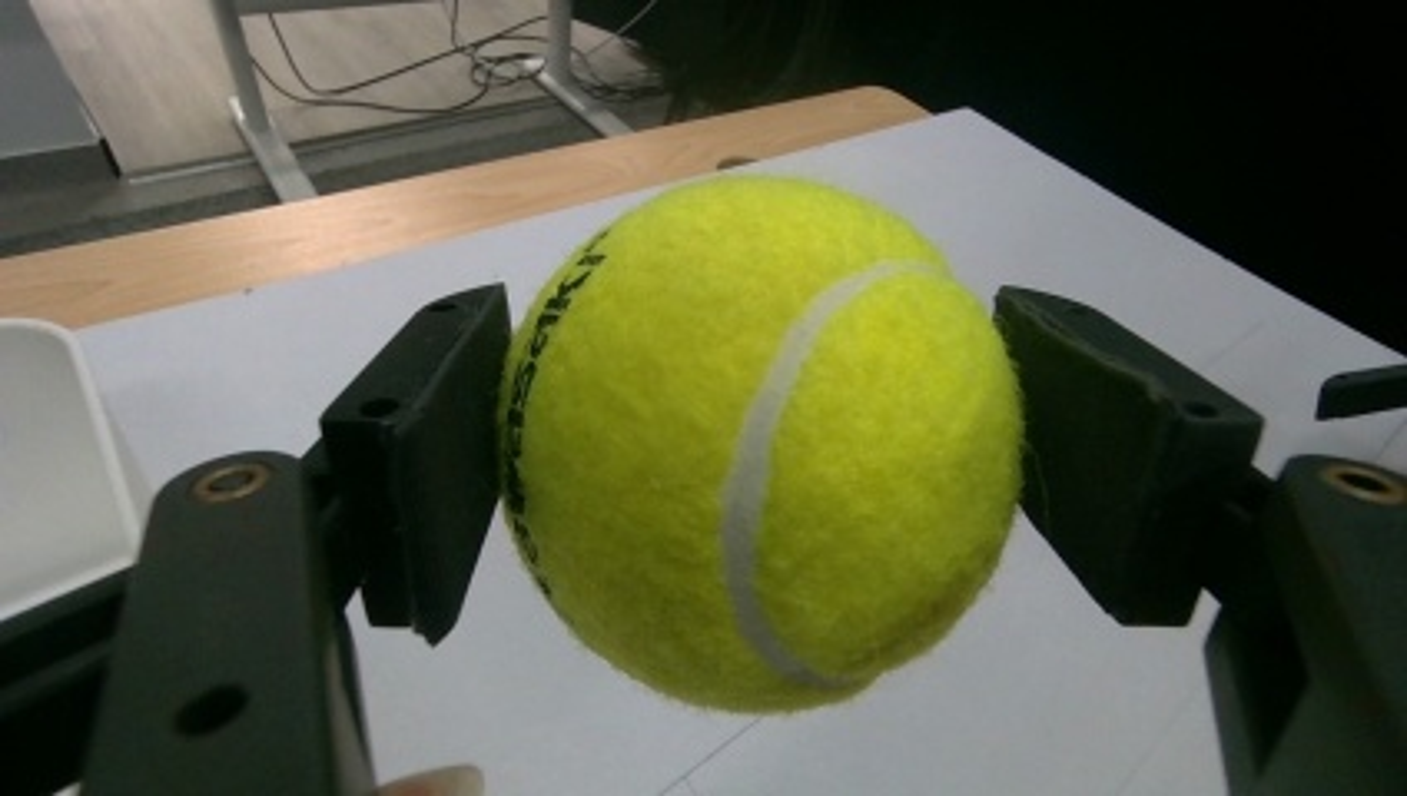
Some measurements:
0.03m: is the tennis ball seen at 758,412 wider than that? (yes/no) Yes
